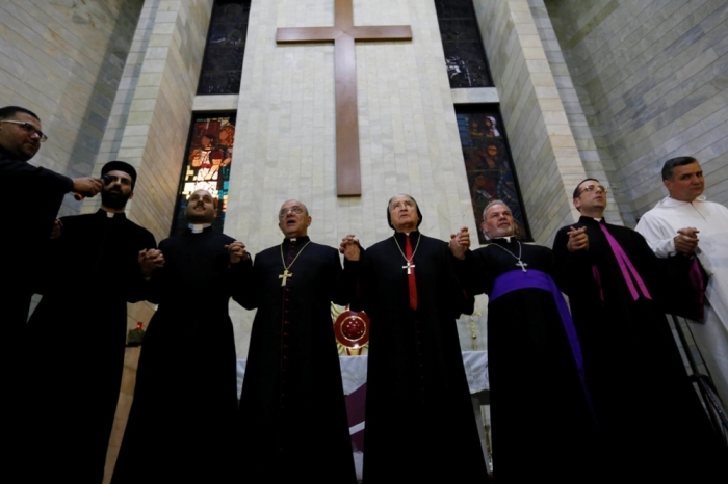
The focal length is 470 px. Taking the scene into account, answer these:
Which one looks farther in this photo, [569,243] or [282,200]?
[282,200]

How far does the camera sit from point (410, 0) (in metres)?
8.62

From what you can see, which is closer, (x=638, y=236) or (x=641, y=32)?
(x=638, y=236)

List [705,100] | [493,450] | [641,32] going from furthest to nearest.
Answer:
[641,32]
[705,100]
[493,450]

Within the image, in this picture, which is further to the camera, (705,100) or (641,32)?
(641,32)

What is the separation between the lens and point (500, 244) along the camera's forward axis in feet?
9.95

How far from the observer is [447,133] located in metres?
6.96

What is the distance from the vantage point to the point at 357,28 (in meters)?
7.95

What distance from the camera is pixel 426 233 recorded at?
19.9 feet

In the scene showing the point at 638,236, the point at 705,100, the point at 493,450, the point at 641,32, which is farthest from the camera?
the point at 641,32

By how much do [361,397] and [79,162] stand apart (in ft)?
18.3

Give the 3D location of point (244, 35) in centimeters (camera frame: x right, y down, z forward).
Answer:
(-236, -409, 927)

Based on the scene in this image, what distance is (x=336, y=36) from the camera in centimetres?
786

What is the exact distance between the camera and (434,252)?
283 cm

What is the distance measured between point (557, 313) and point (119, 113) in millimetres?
6567

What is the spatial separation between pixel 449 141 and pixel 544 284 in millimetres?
4497

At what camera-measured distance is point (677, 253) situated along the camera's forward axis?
3.09m

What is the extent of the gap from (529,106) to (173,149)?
17.7 feet

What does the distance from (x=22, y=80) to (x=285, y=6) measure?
4432 mm

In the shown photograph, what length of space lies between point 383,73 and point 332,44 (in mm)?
1098

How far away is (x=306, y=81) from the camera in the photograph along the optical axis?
24.6ft

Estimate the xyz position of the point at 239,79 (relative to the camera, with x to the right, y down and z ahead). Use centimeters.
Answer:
(-230, -301, 866)

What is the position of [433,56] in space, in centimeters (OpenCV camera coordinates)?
(115, -309, 779)
